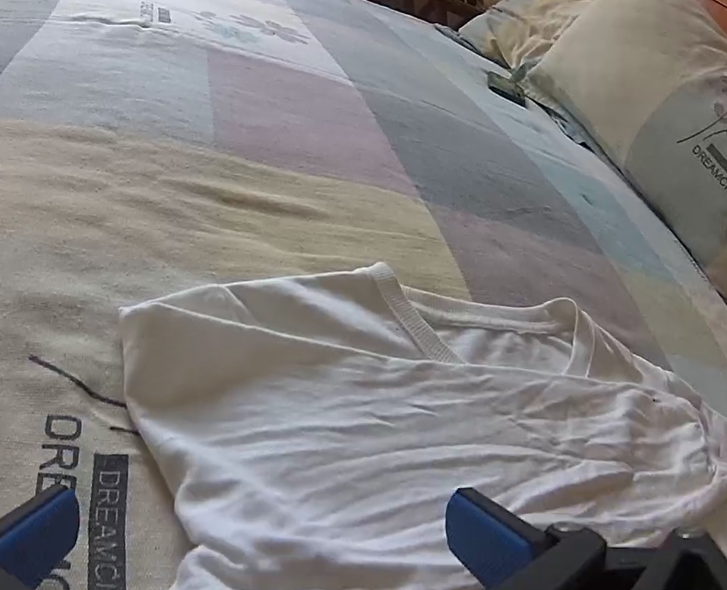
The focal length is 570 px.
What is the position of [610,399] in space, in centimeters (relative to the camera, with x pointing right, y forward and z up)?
(17.6, 36.8, -6.8)

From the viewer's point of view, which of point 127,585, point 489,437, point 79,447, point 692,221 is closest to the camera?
point 127,585

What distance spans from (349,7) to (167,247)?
1.040 metres

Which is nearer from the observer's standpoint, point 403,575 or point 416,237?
point 403,575

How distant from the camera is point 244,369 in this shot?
0.818ft

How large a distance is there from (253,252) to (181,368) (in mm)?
104

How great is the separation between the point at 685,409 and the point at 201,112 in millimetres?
456

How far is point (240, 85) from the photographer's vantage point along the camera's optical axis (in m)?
0.496

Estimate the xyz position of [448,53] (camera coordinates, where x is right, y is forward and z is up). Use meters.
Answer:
(0.196, 1.128, 0.515)

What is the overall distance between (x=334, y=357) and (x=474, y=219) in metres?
0.243

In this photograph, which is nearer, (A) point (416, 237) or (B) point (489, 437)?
(B) point (489, 437)

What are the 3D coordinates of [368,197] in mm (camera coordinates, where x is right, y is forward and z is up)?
(5, 425, 74)

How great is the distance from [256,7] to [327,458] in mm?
779

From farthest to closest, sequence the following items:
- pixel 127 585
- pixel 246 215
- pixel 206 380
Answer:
1. pixel 246 215
2. pixel 206 380
3. pixel 127 585

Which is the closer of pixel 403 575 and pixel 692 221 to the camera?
pixel 403 575

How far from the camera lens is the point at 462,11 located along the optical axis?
1.597 m

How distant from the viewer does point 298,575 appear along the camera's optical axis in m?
0.178

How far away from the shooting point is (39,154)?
0.300 metres

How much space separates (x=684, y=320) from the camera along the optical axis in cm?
57.5

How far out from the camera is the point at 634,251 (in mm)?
648

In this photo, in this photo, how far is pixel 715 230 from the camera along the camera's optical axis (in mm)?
741

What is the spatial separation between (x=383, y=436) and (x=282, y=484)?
6.2cm

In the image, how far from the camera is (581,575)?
7.7 cm
